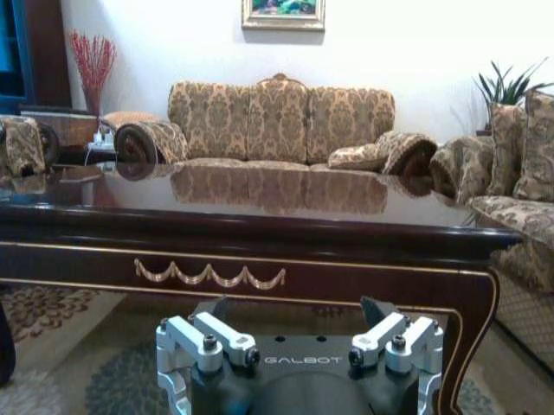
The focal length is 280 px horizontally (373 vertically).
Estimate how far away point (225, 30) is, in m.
2.676
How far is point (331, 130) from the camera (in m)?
2.419
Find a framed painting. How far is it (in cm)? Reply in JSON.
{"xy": [260, 17], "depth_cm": 262.3}
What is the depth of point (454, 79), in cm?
262.7
